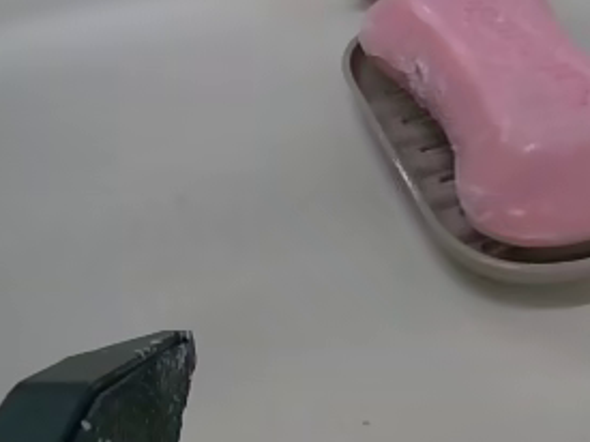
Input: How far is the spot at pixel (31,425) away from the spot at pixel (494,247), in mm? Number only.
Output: 121
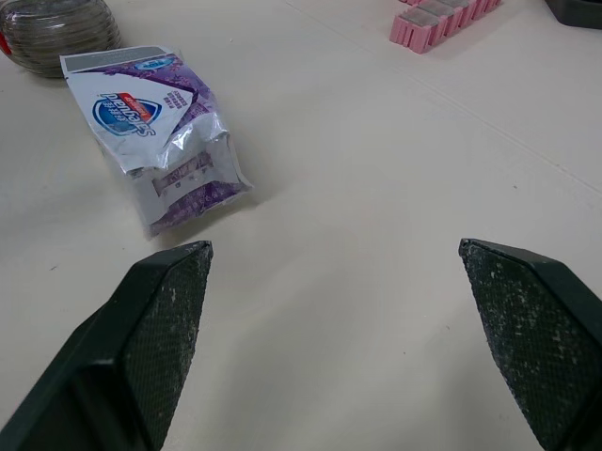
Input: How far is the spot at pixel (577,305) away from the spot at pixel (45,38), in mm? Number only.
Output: 295
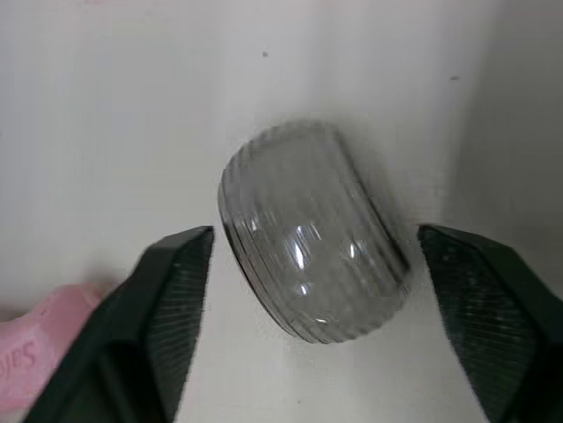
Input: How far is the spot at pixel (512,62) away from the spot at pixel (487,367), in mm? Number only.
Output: 80
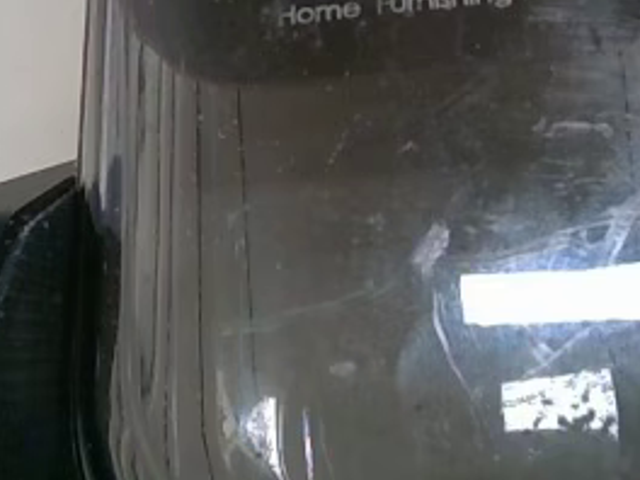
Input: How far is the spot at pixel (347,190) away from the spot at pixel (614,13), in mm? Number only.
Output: 28
